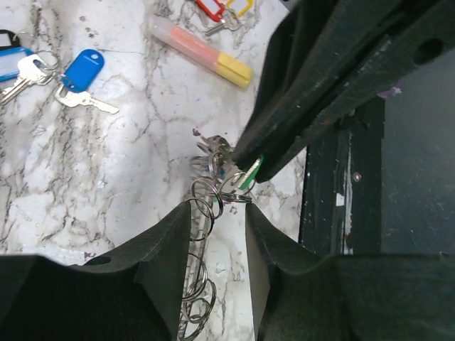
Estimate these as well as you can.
<question>Where does the blue tag at (87, 65) sit laterally compared with the fingertips?
1. left by 12.6cm 2. right by 12.6cm</question>
<answer>1. left by 12.6cm</answer>
<question>How far is the blue tag at (87, 65) beyond where the jaws currently end, along the gripper axis?
1. 7.4cm 2. 3.4cm 3. 35.8cm 4. 16.3cm</question>
<answer>4. 16.3cm</answer>
